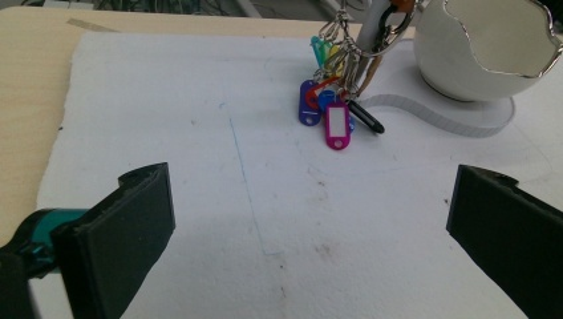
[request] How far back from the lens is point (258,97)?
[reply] 28 centimetres.
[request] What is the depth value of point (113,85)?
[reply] 26 centimetres.
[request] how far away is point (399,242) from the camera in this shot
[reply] 22 centimetres.
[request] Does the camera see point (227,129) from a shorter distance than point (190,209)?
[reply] No.
